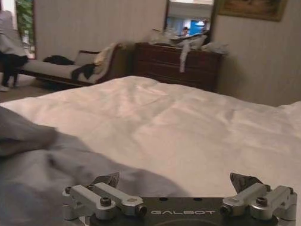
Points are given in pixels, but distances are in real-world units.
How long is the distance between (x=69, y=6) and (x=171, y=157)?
408.5 centimetres

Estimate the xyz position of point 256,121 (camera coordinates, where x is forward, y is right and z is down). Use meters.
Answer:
(1.000, 0.469, 0.035)

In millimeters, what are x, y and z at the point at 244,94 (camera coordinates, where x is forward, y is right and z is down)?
(3314, 1358, -272)

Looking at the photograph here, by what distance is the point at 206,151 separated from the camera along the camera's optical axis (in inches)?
23.70

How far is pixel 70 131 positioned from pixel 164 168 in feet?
0.936

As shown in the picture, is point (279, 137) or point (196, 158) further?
point (279, 137)

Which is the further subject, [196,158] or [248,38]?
[248,38]

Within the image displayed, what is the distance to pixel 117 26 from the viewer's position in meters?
3.734

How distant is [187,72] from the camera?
3039 mm

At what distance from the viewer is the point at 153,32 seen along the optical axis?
123.89 inches

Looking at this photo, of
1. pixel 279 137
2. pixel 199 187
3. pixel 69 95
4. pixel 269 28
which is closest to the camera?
pixel 199 187

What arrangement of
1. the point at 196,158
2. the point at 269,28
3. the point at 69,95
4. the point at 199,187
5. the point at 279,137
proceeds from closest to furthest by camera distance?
the point at 199,187 → the point at 196,158 → the point at 279,137 → the point at 69,95 → the point at 269,28

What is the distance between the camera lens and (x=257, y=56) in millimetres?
3148

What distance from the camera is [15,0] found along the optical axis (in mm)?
4715

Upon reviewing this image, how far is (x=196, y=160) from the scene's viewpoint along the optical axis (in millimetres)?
562

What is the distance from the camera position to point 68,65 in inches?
143.61

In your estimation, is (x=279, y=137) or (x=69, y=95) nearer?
(x=279, y=137)

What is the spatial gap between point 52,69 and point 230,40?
2.558 meters

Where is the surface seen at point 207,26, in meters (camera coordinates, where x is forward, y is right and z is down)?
(3.254, 0.803, -1.200)

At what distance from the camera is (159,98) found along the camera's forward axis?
46.24 inches

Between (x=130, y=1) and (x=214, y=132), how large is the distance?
333.7 cm

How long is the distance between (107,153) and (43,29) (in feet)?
14.242

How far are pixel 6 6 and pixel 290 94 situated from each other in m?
5.097
